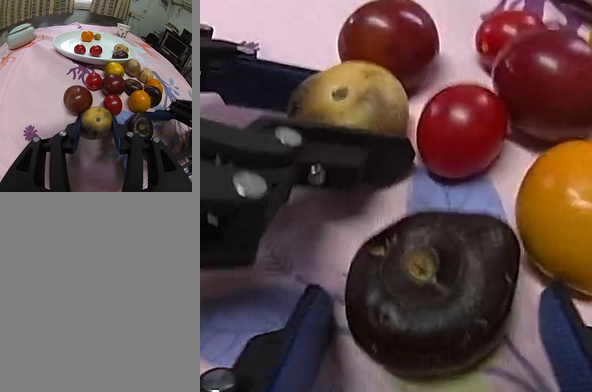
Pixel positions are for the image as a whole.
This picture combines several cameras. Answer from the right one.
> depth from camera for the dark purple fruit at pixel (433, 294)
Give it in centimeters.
Approx. 10.6 cm.
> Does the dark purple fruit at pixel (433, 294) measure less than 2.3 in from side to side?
Yes.
